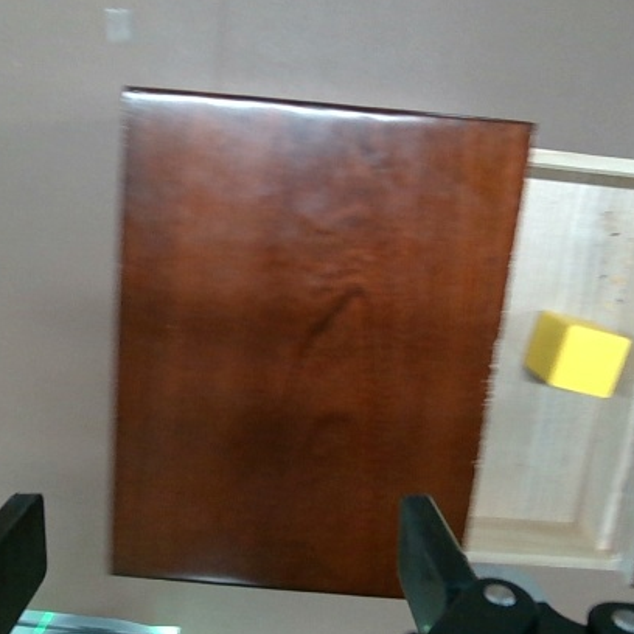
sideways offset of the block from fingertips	Right: 242mm
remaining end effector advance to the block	279mm
